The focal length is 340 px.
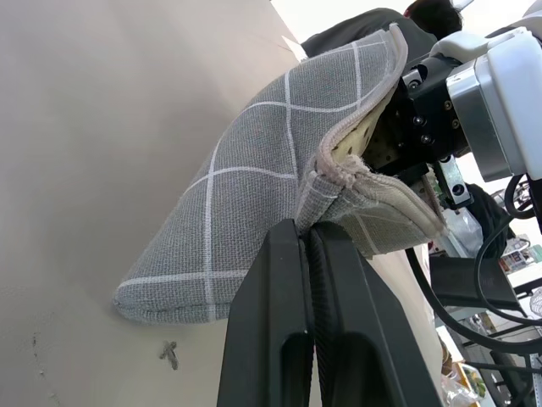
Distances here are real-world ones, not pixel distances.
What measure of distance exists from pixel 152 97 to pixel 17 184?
0.295ft

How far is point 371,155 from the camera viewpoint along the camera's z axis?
174 mm

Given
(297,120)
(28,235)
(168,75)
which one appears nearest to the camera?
(28,235)

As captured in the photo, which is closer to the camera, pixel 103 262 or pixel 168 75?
pixel 103 262

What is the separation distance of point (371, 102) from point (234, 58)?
8.23 inches

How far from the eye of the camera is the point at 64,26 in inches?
6.01

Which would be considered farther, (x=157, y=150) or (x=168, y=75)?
(x=168, y=75)

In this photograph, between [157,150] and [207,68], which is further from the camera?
[207,68]

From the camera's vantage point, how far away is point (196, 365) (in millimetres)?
113

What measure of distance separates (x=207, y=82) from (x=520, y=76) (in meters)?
0.185

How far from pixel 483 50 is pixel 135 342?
16.9 cm

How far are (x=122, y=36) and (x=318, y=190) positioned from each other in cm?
16.4

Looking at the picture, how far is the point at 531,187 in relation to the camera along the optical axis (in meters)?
0.134

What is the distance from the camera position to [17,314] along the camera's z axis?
8.3 centimetres

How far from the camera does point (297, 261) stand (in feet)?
0.235

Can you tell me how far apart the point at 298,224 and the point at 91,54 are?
0.135 meters

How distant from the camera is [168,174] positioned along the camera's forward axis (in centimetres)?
15.3

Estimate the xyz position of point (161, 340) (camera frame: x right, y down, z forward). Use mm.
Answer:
(-35, 44, 108)

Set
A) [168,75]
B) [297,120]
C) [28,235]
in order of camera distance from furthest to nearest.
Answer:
1. [168,75]
2. [297,120]
3. [28,235]

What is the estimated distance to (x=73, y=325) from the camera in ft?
0.298

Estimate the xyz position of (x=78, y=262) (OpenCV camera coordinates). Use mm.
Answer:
(-59, 17, 102)

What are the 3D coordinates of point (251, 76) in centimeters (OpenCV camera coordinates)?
(-1.8, -11.9, 30.7)

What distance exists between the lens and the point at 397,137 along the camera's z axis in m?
0.167
